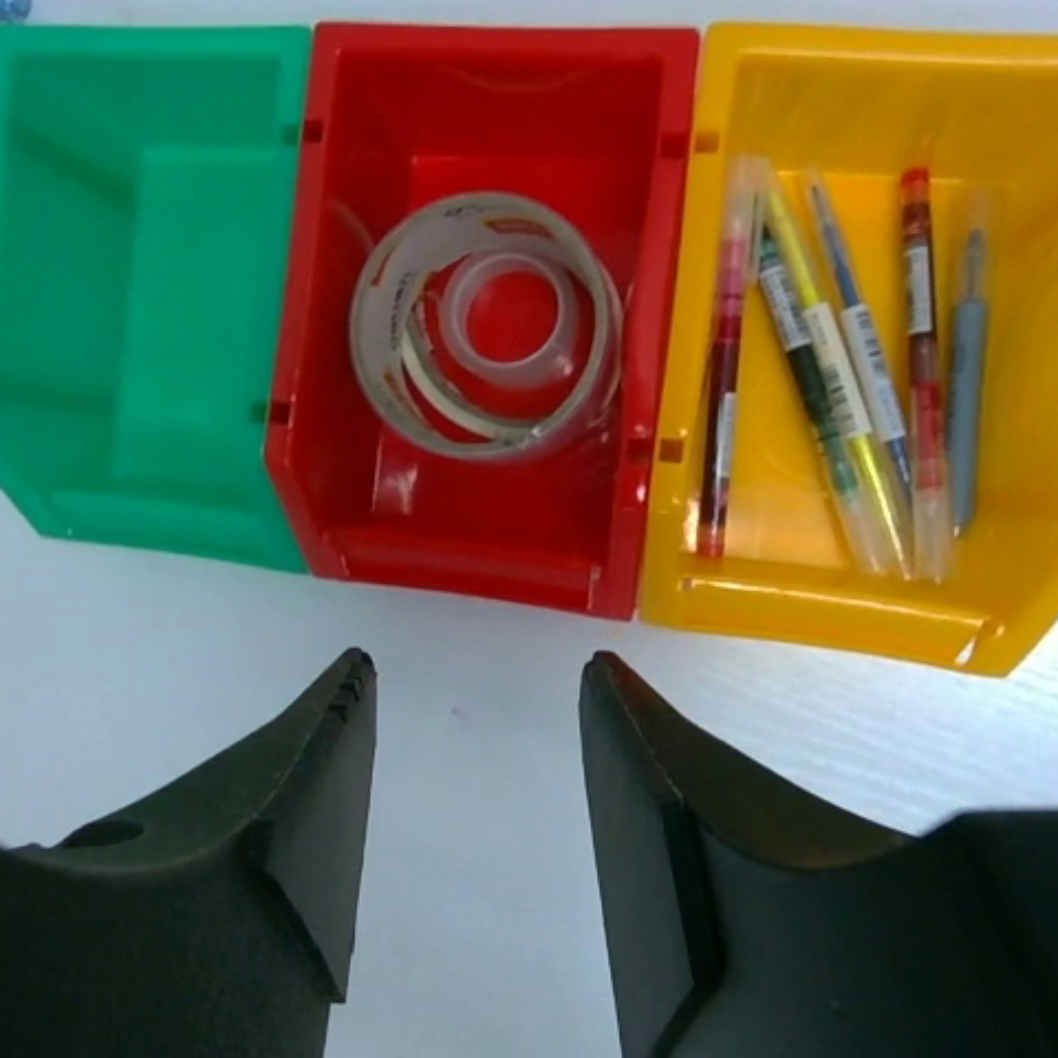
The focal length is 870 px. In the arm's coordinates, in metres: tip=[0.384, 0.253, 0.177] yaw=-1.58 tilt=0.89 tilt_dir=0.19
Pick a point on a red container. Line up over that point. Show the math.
Red container: pixel (569, 120)
Going straight down, the gripper lands at: (581, 612)
Gap right in the image ≈ -0.003 m
Gap up in the image ≈ 0.166 m
Image right, in the arm's axes = (cos(yaw), sin(yaw)) = (cos(-1.58), sin(-1.58)) = (-0.009, -1.000)
Image up, in the arm's axes = (-sin(yaw), cos(yaw)) = (1.000, -0.009)
Move = gap right × image right + gap up × image up = -0.003 × (-0.009, -1.000) + 0.166 × (1.000, -0.009) = (0.166, 0.002) m
Target = tip + move = (0.384, 0.253) + (0.166, 0.002) = (0.550, 0.255) m
Distance to move = √(0.166² + 0.002²) = 0.166 m
Already lined up (within 0.02 m)? 0.166 ≥ 0.02, so no
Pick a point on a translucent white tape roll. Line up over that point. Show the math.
Translucent white tape roll: pixel (490, 221)
Going straight down, the gripper lands at: (581, 612)
Gap right in the image ≈ -0.027 m
Gap up in the image ≈ 0.129 m
Image right, in the arm's axes = (cos(yaw), sin(yaw)) = (cos(-1.58), sin(-1.58)) = (-0.009, -1.000)
Image up, in the arm's axes = (-sin(yaw), cos(yaw)) = (1.000, -0.009)
Move = gap right × image right + gap up × image up = -0.027 × (-0.009, -1.000) + 0.129 × (1.000, -0.009) = (0.129, 0.026) m
Target = tip + move = (0.384, 0.253) + (0.129, 0.026) = (0.513, 0.279) m
Distance to move = √(0.129² + 0.026²) = 0.132 m
Already lined up (within 0.02 m)? 0.132 ≥ 0.02, so no
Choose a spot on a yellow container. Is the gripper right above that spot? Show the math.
Yellow container: pixel (1043, 122)
Going straight down, the gripper lands at: (581, 612)
Gap right in the image ≈ 0.136 m
Gap up in the image ≈ 0.142 m
Image right, in the arm's axes = (cos(yaw), sin(yaw)) = (cos(-1.58), sin(-1.58)) = (-0.009, -1.000)
Image up, in the arm's axes = (-sin(yaw), cos(yaw)) = (1.000, -0.009)
Move = gap right × image right + gap up × image up = 0.136 × (-0.009, -1.000) + 0.142 × (1.000, -0.009) = (0.141, -0.137) m
Target = tip + move = (0.384, 0.253) + (0.141, -0.137) = (0.525, 0.116) m
Distance to move = √(0.141² + (-0.137)²) = 0.197 m
Lined up (within 0.02 m)? 0.197 ≥ 0.02, so no
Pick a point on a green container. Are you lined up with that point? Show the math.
Green container: pixel (137, 153)
Going straight down, the gripper lands at: (581, 612)
Gap right in the image ≈ -0.186 m
Gap up in the image ≈ 0.187 m
Image right, in the arm's axes = (cos(yaw), sin(yaw)) = (cos(-1.58), sin(-1.58)) = (-0.009, -1.000)
Image up, in the arm's axes = (-sin(yaw), cos(yaw)) = (1.000, -0.009)
Move = gap right × image right + gap up × image up = -0.186 × (-0.009, -1.000) + 0.187 × (1.000, -0.009) = (0.189, 0.184) m
Target = tip + move = (0.384, 0.253) + (0.189, 0.184) = (0.573, 0.437) m
Distance to move = √(0.189² + 0.184²) = 0.264 m
Lined up (within 0.02 m)? 0.264 ≥ 0.02, so no
